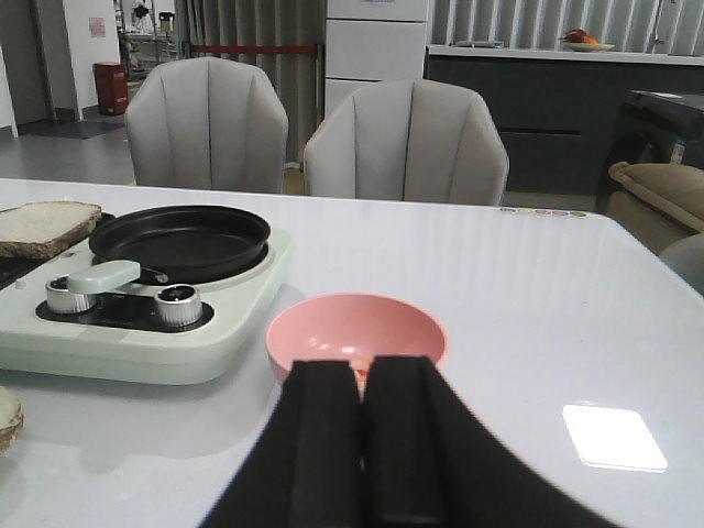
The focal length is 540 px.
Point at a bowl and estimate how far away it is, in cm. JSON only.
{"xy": [348, 327], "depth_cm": 44.0}
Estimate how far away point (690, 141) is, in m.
1.607
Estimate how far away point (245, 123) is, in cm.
174.3
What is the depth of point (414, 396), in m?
0.095
